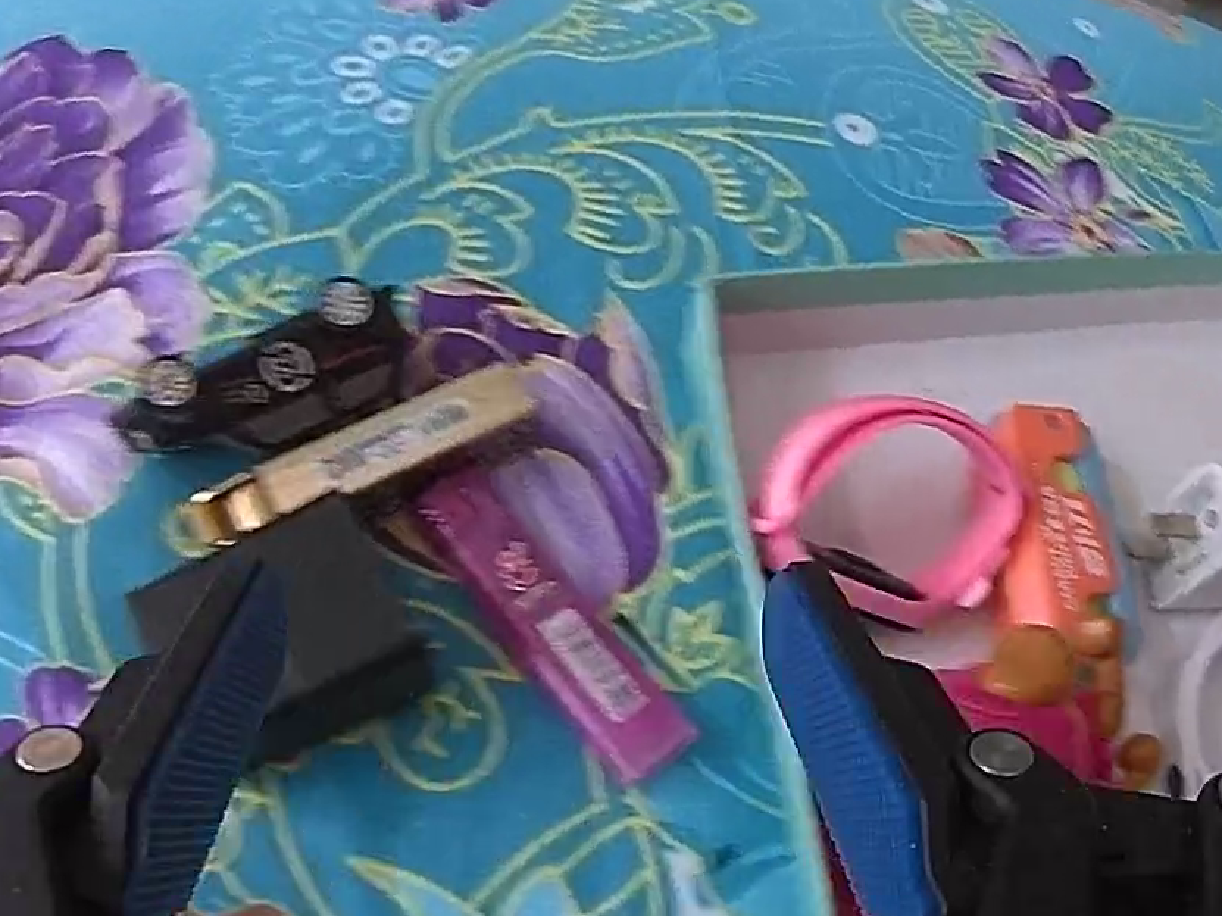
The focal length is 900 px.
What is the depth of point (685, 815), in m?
0.166
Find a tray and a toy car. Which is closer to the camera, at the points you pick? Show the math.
Tray: pixel (1060, 277), depth ≈ 23.1 cm
Toy car: pixel (281, 388), depth ≈ 19.5 cm
Comparison: 19.5 < 23.1
Answer: toy car
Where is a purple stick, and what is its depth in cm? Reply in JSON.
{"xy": [568, 643], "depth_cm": 17.9}
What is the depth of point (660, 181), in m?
0.270
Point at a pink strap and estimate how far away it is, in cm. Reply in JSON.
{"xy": [881, 496], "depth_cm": 21.1}
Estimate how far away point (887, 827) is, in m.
0.065
